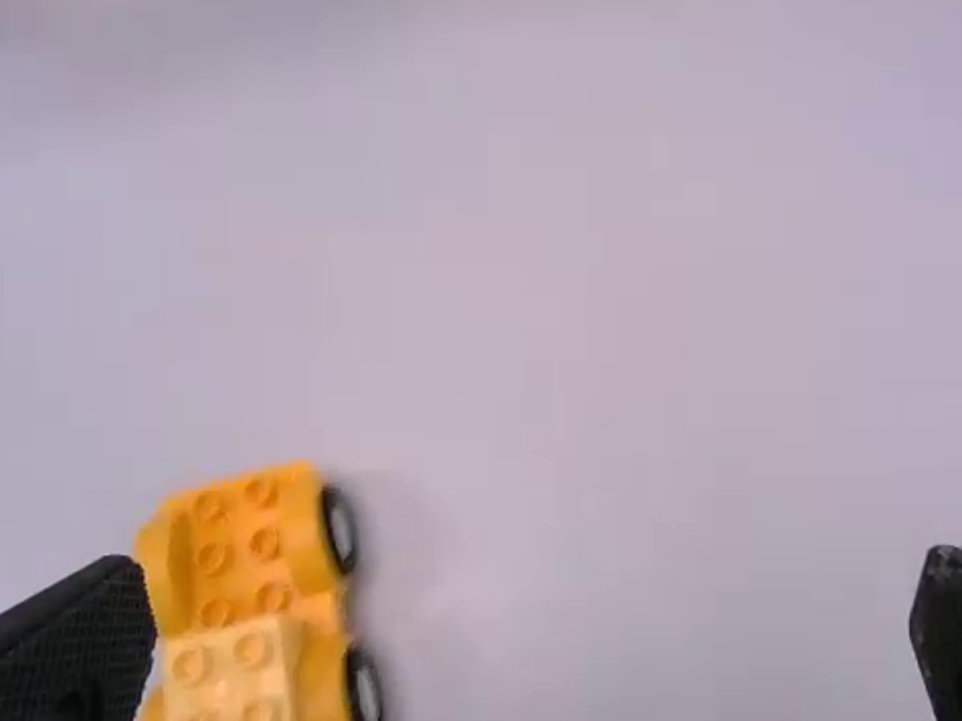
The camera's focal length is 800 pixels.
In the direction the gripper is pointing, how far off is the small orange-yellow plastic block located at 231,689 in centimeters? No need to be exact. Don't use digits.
six centimetres
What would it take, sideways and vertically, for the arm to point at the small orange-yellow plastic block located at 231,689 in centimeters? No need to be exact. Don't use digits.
seven centimetres left, ten centimetres down
